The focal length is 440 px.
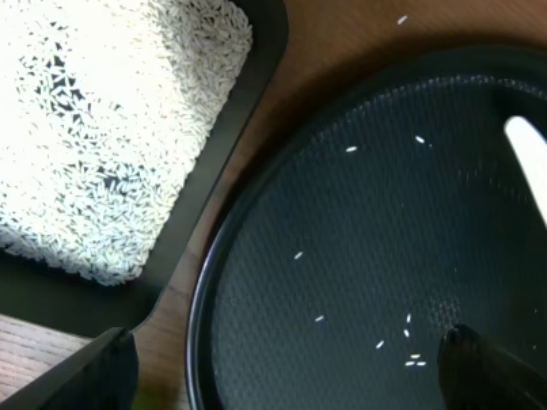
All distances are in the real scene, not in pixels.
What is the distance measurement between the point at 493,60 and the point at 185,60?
180 mm

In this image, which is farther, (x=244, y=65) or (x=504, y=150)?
(x=504, y=150)

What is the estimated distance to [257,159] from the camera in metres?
0.249

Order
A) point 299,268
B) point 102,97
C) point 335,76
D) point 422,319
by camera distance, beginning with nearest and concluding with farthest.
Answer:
point 102,97
point 335,76
point 299,268
point 422,319

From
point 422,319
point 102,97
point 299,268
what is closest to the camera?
point 102,97

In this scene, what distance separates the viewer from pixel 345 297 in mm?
284

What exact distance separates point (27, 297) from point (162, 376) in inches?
3.83

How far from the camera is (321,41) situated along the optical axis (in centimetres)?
23.9

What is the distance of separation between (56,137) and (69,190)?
0.090 ft

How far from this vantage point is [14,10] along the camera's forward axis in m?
0.201

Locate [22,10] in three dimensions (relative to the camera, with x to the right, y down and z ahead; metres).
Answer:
(-0.115, -0.089, 0.202)

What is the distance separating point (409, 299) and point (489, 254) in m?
0.065

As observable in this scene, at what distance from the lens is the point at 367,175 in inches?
10.34

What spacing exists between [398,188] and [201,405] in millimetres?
179

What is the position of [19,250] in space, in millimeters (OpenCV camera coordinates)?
(-129, 23, 229)

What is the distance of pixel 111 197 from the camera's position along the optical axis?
0.234 meters

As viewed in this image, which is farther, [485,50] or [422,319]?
[422,319]

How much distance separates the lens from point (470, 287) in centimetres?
30.5

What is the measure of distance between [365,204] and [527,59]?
131 mm

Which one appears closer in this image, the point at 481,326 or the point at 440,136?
the point at 440,136

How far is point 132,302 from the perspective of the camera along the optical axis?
24.3 cm

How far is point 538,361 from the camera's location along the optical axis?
34.0 centimetres

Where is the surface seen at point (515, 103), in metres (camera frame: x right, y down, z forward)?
(0.154, -0.064, 0.272)
